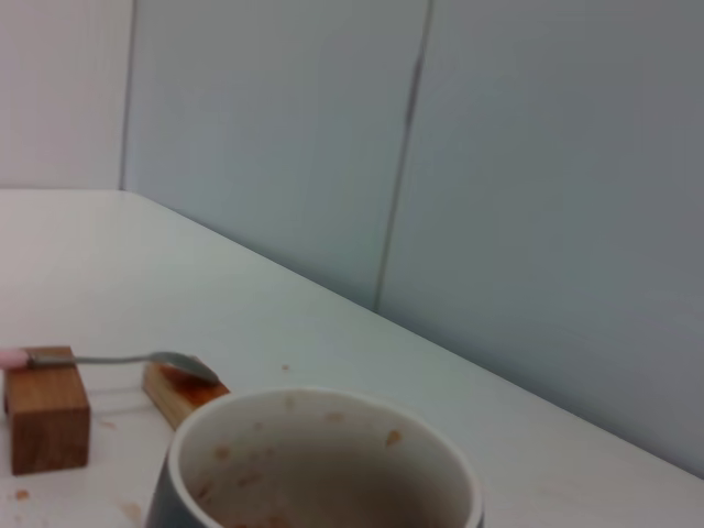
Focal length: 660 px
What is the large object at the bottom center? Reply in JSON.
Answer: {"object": "cup"}
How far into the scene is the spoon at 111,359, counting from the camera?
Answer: 0.355 metres
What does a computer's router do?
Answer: Directs data between networks
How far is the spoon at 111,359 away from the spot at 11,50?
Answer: 0.481 metres
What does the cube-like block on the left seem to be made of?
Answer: Brown wood
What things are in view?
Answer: A stained cup, a spoon with a pinkish handle, and two wooden blocks are on a white surface, with pale panels behind.
